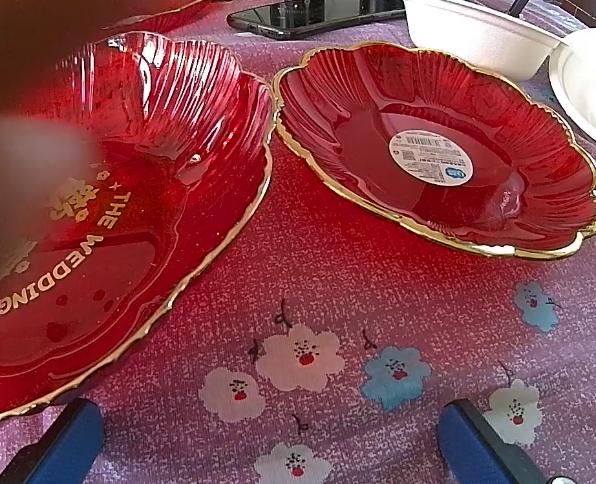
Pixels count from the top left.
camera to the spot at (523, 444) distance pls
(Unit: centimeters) 10.0
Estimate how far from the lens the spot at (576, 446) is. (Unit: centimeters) 9.7
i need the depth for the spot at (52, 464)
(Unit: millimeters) 67
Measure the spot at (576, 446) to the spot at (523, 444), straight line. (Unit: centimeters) 2.4
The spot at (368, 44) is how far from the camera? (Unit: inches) 7.8
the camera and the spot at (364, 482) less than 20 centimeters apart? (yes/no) Yes
